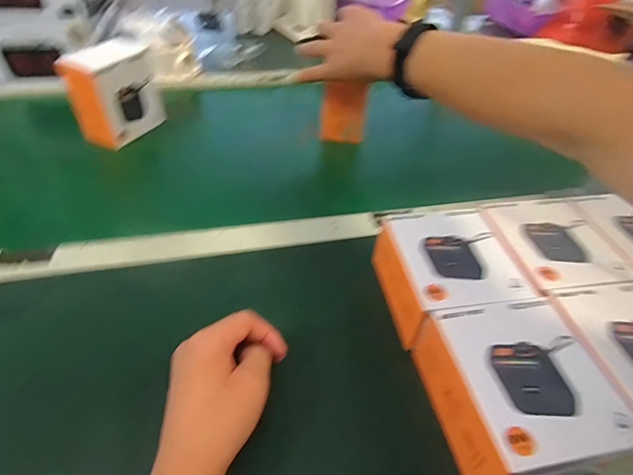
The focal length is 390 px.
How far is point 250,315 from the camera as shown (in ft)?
0.95

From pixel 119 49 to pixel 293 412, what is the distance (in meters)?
0.52

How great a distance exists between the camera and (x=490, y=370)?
0.26 meters

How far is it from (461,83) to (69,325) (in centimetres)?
46.0

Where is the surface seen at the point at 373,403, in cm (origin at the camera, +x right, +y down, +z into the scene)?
(5.5, 16.1, 36.9)

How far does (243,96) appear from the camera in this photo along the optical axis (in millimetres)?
778

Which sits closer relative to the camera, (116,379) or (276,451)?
(276,451)

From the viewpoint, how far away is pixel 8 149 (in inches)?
26.84

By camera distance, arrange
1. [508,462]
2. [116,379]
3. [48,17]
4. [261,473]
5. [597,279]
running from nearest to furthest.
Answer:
[508,462] < [261,473] < [597,279] < [116,379] < [48,17]

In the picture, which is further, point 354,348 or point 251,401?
point 354,348

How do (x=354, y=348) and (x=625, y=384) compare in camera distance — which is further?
(x=354, y=348)

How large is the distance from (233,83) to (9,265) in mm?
506

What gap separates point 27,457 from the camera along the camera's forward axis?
11.56 inches

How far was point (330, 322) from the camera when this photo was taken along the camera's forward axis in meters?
0.39

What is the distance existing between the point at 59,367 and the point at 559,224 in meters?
0.51

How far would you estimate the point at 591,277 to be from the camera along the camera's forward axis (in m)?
0.33

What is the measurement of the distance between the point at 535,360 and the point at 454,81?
223 mm

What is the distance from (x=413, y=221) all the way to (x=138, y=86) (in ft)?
1.46

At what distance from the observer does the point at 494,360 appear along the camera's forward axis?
268 mm

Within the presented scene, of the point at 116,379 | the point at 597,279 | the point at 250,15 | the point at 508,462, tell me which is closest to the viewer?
the point at 508,462

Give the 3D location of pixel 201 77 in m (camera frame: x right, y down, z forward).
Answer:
(-0.210, -0.289, 0.705)

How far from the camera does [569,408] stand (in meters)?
0.25

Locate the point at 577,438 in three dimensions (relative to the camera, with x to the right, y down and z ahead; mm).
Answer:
(156, 121, 232)
